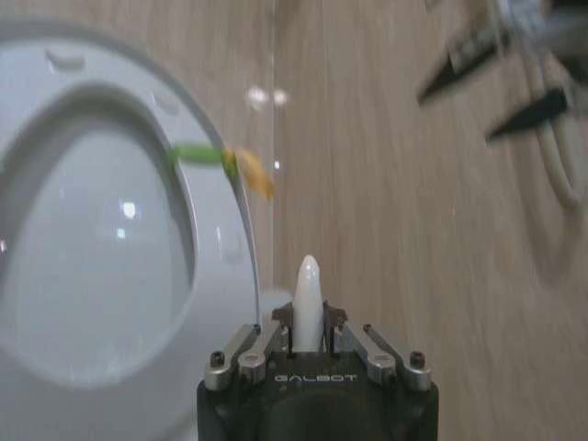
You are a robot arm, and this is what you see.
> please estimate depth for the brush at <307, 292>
19.0 centimeters
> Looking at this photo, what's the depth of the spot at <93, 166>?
41.3 centimeters
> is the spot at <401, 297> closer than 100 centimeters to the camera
yes
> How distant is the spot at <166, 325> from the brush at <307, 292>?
26.9 centimeters
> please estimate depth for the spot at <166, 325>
38.4 centimeters
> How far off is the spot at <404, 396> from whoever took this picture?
11.7 centimeters
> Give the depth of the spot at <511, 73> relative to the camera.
48.6 centimeters
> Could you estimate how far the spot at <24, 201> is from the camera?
35.0 centimeters
